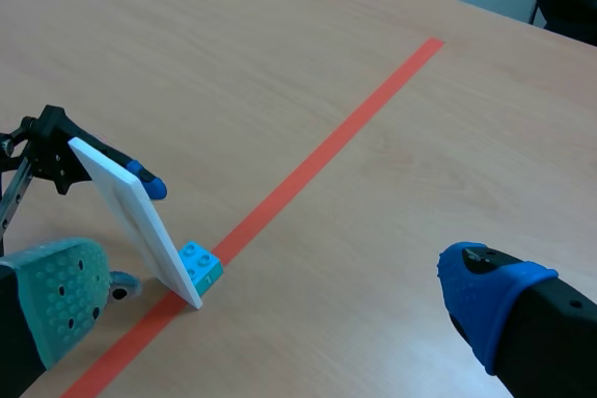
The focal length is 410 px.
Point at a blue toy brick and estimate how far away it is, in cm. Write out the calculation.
Pixel: (204, 265)
Endpoints: (191, 241), (212, 284)
Size in the image = √((212 - 191)² + (284 - 241)²) = 48 px
True size ≈ 3.9 cm
Depth = focal length × true size / size in the image = 410 × 3.9 / 48 = 33.3 cm
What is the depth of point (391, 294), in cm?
32.7
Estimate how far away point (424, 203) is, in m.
0.37
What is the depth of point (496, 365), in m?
0.10
